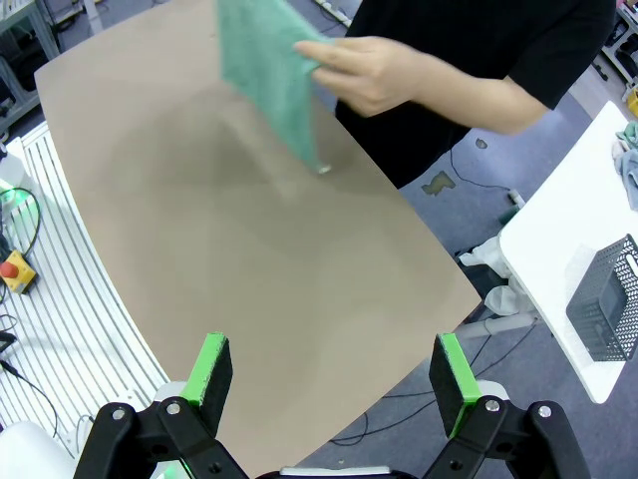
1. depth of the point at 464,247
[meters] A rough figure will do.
That's 1.79 meters.
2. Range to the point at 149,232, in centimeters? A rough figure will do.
Approximately 65 centimeters.
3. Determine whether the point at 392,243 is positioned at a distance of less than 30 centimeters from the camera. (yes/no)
No
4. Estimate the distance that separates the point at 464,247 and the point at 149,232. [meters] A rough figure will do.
About 1.57 meters, straight-line.
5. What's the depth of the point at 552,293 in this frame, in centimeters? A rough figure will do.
Roughly 78 centimeters.
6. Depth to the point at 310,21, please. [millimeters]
2126 millimeters, roughly.
